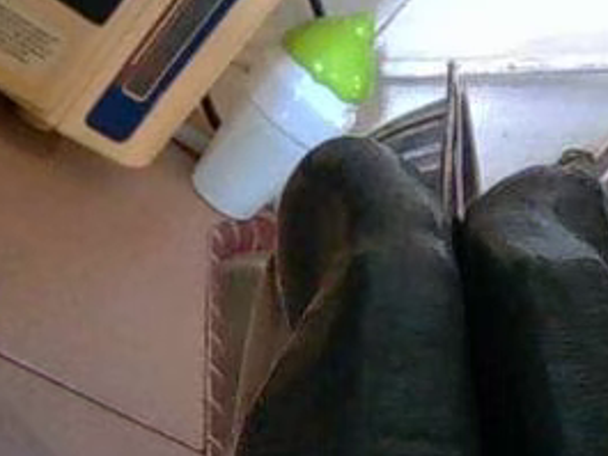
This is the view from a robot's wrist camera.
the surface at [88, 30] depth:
0.337 m
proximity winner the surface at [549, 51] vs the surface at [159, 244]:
The surface at [159, 244]
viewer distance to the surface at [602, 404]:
0.061 m
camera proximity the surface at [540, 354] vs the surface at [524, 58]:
The surface at [540, 354]
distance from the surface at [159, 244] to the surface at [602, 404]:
0.344 m
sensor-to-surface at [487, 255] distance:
0.079 m
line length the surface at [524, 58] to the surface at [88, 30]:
0.291 m
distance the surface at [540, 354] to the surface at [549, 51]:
0.514 m
